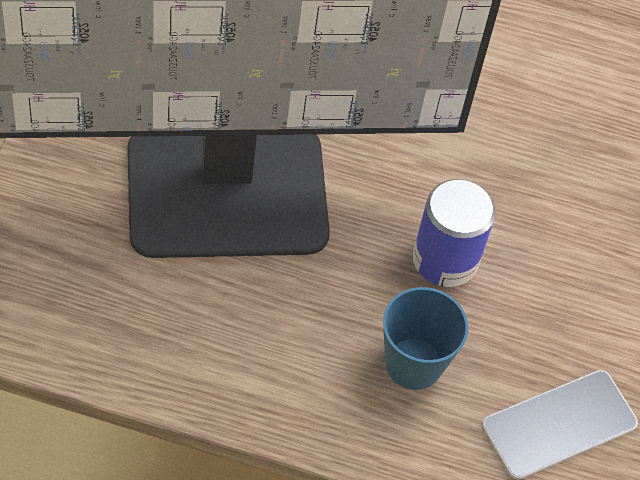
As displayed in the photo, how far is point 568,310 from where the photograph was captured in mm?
1776

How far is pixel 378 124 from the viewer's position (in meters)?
1.722

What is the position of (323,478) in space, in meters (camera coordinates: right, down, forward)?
(0.004, 0.242, 1.647)

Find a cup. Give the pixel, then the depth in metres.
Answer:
(422, 336), 1.729 metres

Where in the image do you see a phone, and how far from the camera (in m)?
(559, 424), 1.692 m

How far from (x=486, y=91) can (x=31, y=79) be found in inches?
22.84

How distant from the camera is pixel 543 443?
5.506 feet

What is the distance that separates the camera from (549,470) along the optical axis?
167.2cm

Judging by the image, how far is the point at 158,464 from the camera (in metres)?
2.553

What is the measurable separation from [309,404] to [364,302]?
0.456 ft

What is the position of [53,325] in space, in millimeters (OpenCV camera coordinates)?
(-281, 90, 1708)

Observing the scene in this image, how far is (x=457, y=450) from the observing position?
5.493ft

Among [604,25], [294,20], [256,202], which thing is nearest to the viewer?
[294,20]

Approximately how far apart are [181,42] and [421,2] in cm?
23.6

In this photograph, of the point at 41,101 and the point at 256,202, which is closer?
the point at 41,101

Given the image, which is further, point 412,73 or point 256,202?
point 256,202

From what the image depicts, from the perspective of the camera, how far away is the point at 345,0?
154.5 centimetres

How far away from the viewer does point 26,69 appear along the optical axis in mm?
1595

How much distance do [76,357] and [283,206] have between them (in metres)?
0.289
